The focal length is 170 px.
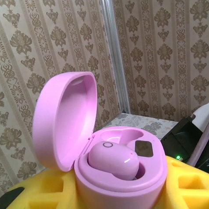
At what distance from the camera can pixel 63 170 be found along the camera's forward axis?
6.4 centimetres

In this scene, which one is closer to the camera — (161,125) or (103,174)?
(103,174)

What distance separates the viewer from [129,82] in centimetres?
89.7

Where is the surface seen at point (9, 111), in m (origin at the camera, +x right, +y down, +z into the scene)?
(-0.298, 0.021, 0.554)

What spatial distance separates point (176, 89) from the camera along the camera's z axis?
73.7 cm

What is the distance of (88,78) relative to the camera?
9.3cm

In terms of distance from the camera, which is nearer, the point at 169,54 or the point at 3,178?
the point at 3,178

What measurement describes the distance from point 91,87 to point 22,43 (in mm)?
557

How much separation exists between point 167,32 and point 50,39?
0.46m

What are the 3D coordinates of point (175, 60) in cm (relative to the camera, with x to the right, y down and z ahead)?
(29.7, -18.4, 68.9)

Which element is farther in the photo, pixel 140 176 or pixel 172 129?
pixel 172 129

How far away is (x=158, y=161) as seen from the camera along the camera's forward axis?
69 mm

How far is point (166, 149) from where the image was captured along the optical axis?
0.629 ft

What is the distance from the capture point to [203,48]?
60.1cm

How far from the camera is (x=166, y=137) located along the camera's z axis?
0.20 metres

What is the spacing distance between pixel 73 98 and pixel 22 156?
596 mm

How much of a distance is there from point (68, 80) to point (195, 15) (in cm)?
68.9

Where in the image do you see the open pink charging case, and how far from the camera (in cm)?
[120,183], 5.7 cm
